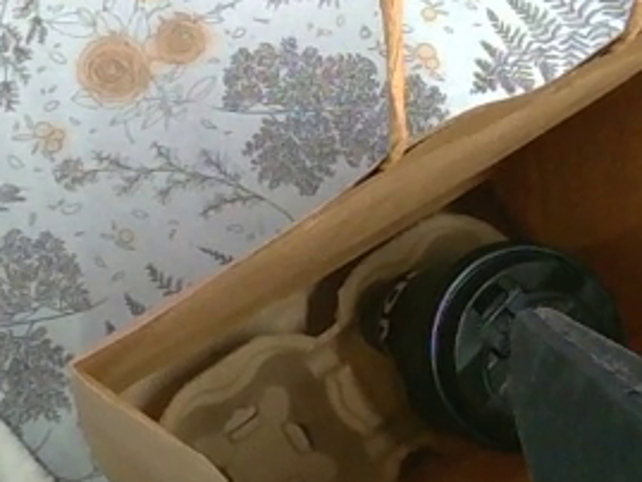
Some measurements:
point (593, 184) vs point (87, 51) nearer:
Point (593, 184)
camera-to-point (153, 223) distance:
543 millimeters
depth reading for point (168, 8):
566 millimeters
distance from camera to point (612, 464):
115 millimeters
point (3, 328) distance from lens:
515 millimeters
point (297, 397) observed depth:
513 millimeters
